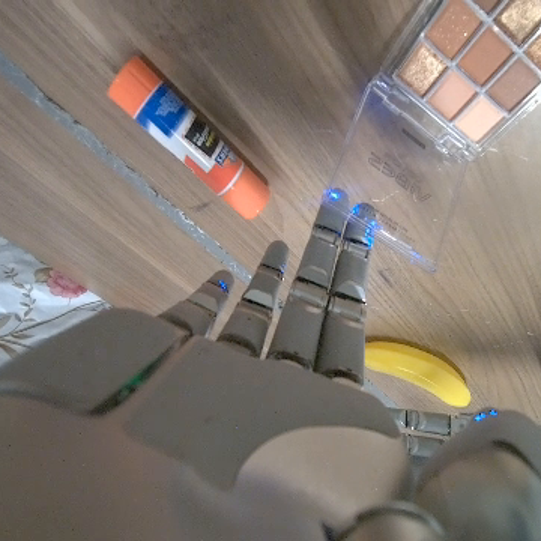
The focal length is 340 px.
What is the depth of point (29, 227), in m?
0.37
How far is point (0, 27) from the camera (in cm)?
20.0
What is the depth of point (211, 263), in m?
0.34
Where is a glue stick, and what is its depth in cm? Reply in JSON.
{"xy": [142, 95], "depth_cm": 18.9}
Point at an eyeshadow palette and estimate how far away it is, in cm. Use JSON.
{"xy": [486, 53], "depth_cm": 15.4}
